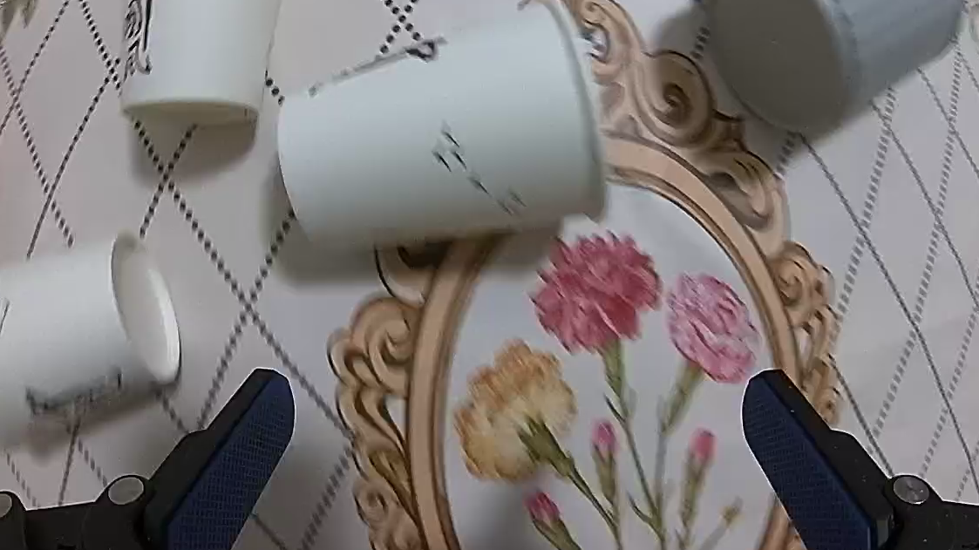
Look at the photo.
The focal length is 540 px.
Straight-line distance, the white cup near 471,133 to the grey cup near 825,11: 12.4 cm.
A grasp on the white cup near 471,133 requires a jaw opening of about 5.6 cm.
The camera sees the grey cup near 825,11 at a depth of 14.8 cm.
